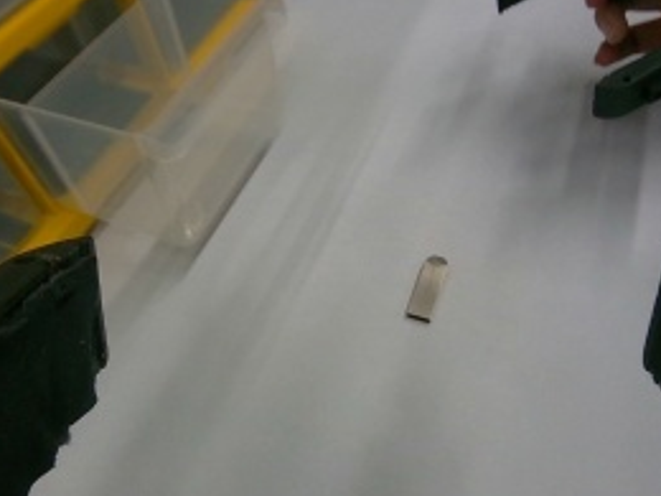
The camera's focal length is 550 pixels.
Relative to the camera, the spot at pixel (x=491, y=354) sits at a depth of 0.262 metres.
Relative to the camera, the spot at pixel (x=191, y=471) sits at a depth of 0.241 metres.
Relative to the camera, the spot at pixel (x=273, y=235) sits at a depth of 0.316 metres.
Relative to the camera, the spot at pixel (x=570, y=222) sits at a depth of 0.303 metres.
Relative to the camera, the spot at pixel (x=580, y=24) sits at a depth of 0.409 metres.
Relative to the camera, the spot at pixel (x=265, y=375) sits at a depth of 0.265 metres.
